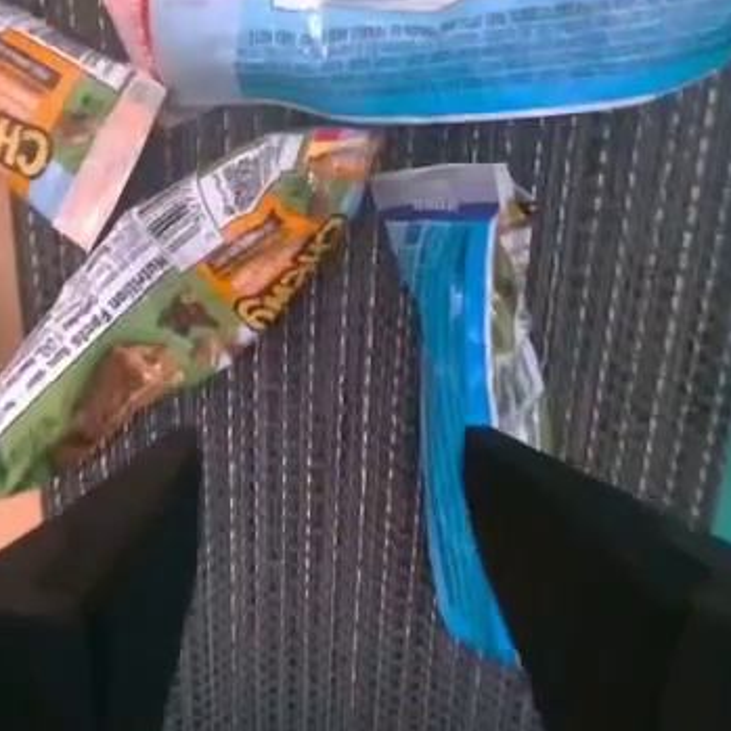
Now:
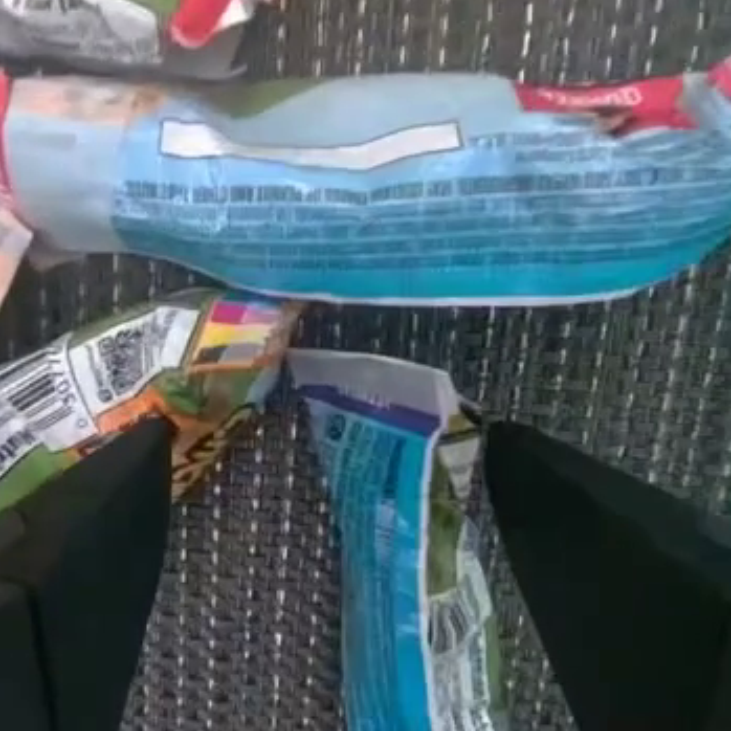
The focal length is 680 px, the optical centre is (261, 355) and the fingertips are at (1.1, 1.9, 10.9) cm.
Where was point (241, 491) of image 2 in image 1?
[333, 291]
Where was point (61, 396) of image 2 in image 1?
[193, 217]
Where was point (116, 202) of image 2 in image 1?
[239, 50]
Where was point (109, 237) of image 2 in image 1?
[231, 84]
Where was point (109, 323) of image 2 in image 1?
[231, 155]
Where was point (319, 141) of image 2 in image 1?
out of view
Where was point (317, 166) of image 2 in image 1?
[396, 10]
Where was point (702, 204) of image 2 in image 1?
[713, 15]
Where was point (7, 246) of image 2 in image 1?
[147, 100]
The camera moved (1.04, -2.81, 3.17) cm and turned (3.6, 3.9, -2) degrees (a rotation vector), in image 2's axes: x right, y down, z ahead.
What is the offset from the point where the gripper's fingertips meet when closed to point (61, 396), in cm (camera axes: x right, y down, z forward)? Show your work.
Match in image 1: (193, 217)
Lens distortion: small
Without the rotation = (193, 217) rotated by (-3.6, -3.9, 2) degrees = (151, 257)
Shift in y = 257 − 396 = -139 px
Pixels from centre = 257 − 355 = -98 px
Depth = (focal length × move down − pixels from centre × move ahead) ÷ shift = (680 × (-2.81) − (-98) × 3.17) ÷ (-139) = (-1910.8 − (-310.66)) ÷ (-139) = -1600.14 ÷ (-139) = 11.5 cm
Right of the camera = (x − centre x) × depth ÷ focal length = (61 − 261) × 11.5 ÷ 680 = -3.4 cm
Down from the camera = (y − centre y) × depth ÷ focal length = (396 − 355) × 11.5 ÷ 680 = 0.7 cm
Offset = (right, down, depth) − fingertips = (-3.4, 0.7, 11.5) − (1.1, 1.9, 10.9) = (-4.5, -1.2, 0.6) cm
Would closing now pinch that exact spot? maybe
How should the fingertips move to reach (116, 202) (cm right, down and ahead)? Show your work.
Match in image 1: (239, 50)
Lens distortion: small
Without the rotation = (239, 50) rotated by (-3.6, -3.9, 2) degrees = (203, 98)
Shift in y = 98 − 202 = -104 px
Pixels from centre = 98 − 355 = -257 px
Depth = (focal length × move down − pixels from centre × move ahead) ÷ shift = (680 × (-2.81) − (-257) × 3.17) ÷ (-104) = (-1910.8 − (-814.69)) ÷ (-104) = -1096.11 ÷ (-104) = 10.5 cm
Right of the camera = (x − centre x) × depth ÷ focal length = (116 − 261) × 10.5 ÷ 680 = -2.2 cm
Down from the camera = (y − centre y) × depth ÷ focal length = (202 − 355) × 10.5 ÷ 680 = -2.4 cm
Offset = (right, down, depth) − fingertips = (-2.2, -2.4, 10.5) − (1.1, 1.9, 10.9) = (-3.3, -4.3, -0.4) cm
Would closing now pinch that exact spot? no
